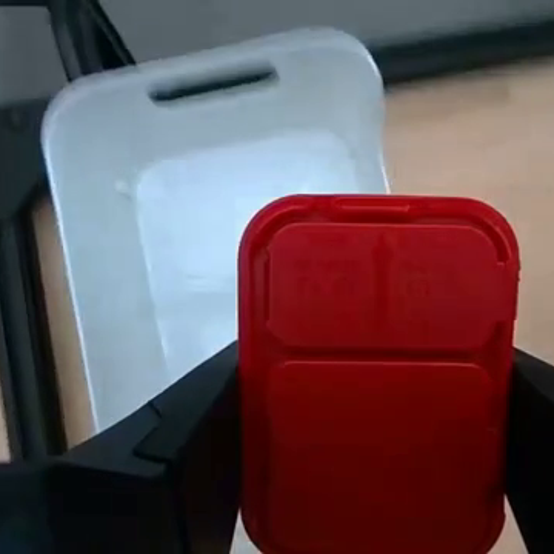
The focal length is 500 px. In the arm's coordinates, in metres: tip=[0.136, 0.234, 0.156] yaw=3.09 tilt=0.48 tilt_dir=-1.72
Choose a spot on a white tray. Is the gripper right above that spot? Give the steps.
White tray: pixel (166, 168)
Going straight down, the gripper lands at: (359, 368)
Offset right in the picture ~ -0.084 m
Offset up in the picture ~ 0.103 m
Picture right, in the arm's axes = (cos(yaw), sin(yaw)) = (cos(3.09), sin(3.09)) = (-0.999, 0.052)
Picture up, in the arm's axes = (-sin(yaw), cos(yaw)) = (-0.052, -0.999)
Move = offset right * picture right + offset up * picture up = -0.084 * (-0.999, 0.052) + 0.103 * (-0.052, -0.999) = (0.079, -0.107) m
Target = tip + move = (0.136, 0.234) + (0.079, -0.107) = (0.215, 0.127) m
Length of the move = sqrt(0.079**2 + (-0.107)**2) = 0.133 m
Lined up (within 0.02 m)? 0.133 >= 0.02, so no
